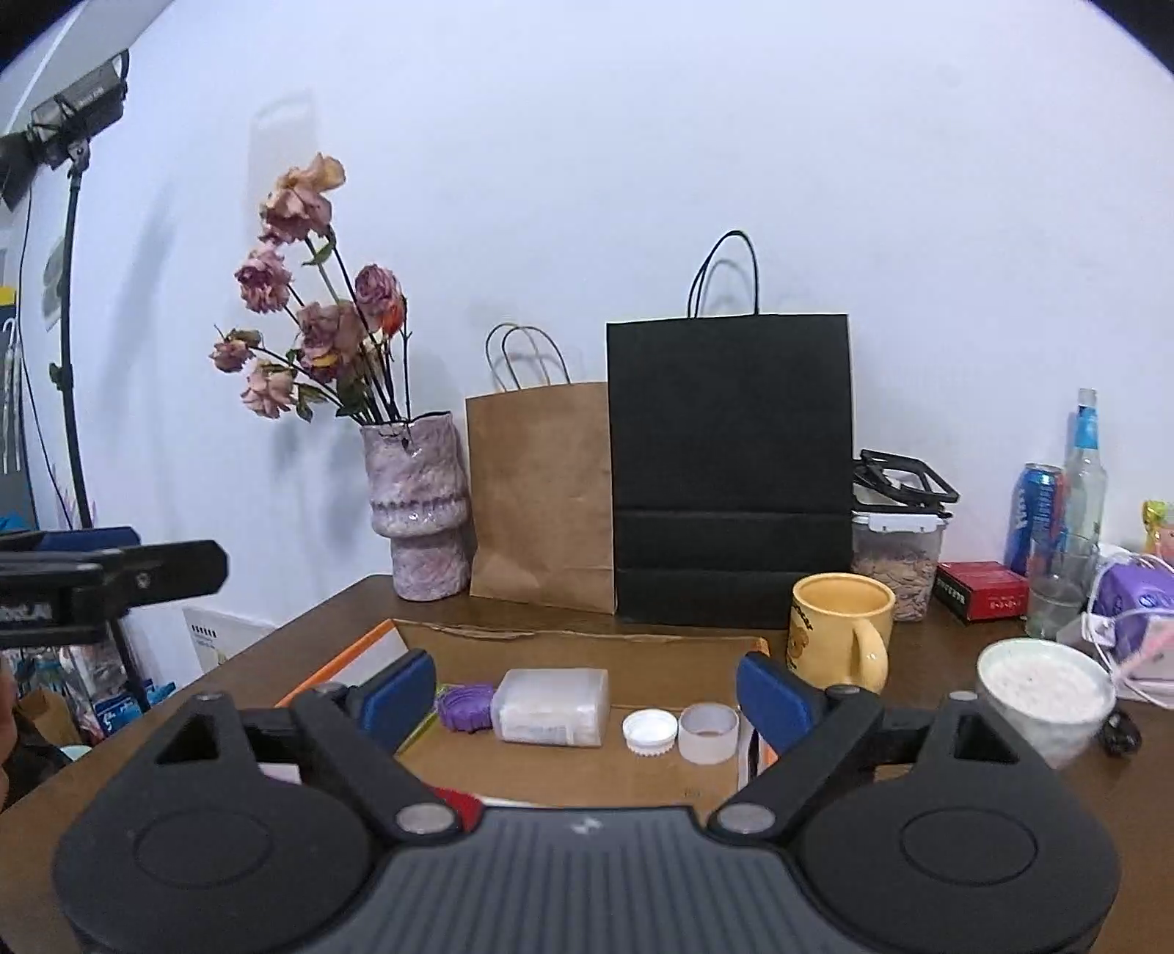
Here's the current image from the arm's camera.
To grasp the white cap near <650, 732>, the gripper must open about 4.1 centimetres.
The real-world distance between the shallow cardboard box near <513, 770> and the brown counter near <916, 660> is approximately 38.3 centimetres.
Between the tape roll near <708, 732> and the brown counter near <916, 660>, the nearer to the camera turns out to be the tape roll.
